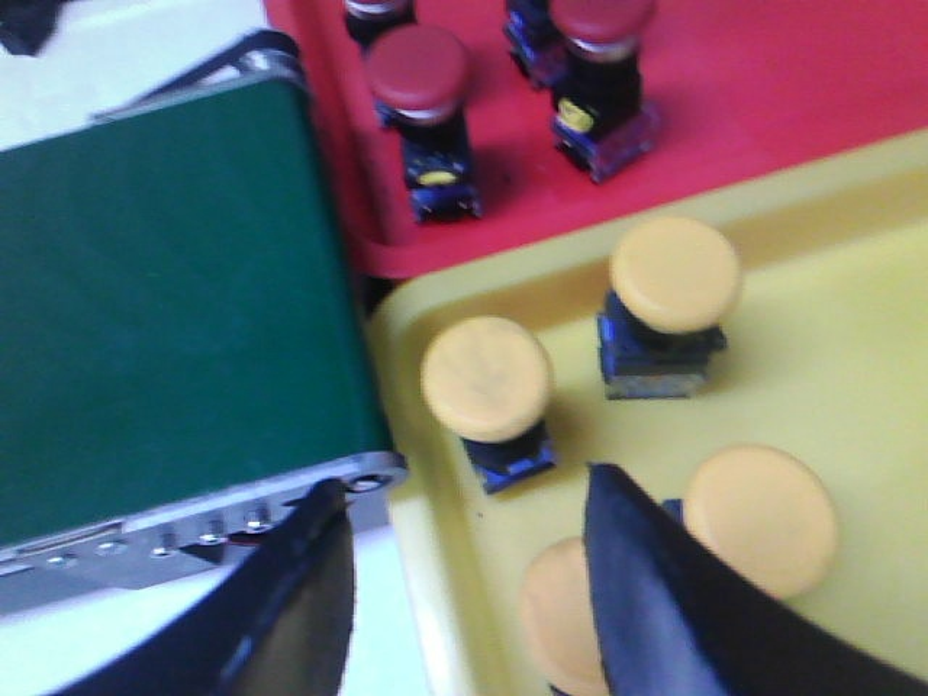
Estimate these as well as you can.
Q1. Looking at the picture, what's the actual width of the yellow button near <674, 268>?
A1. approx. 3.8cm

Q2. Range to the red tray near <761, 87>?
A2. approx. 34.4cm

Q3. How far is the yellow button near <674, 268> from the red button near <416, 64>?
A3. approx. 12.2cm

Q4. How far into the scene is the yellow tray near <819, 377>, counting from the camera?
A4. approx. 27.8cm

